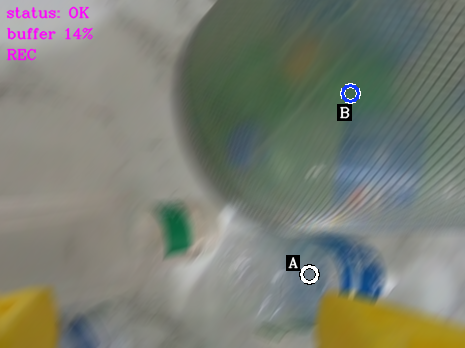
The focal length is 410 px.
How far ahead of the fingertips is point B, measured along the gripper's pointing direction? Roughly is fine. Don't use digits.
eleven centimetres

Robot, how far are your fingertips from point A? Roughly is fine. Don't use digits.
twenty-three centimetres

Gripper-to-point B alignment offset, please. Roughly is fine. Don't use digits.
right: seven centimetres and up: two centimetres

